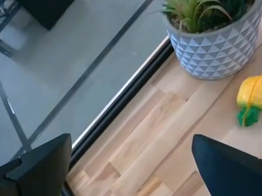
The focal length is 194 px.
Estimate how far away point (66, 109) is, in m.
1.743
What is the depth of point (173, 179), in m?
0.323
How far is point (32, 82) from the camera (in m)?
2.184
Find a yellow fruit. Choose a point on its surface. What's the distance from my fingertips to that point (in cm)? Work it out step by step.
Where the fingertips would meet: pixel (132, 142), depth: about 11.0 cm
Yellow fruit: pixel (258, 94), depth: about 27.3 cm
Ahead = object depth - fingertip depth = 27.3 - 11.0 = 16.3 cm
Right of the fingertips: about 19.4 cm
Down from the fingertips: about -3.9 cm
Distance = sqrt(ahead^2 + right^2 + down^2) = sqrt(16.3^2 + 19.4^2 + (-3.9)^2) = 25.6 cm
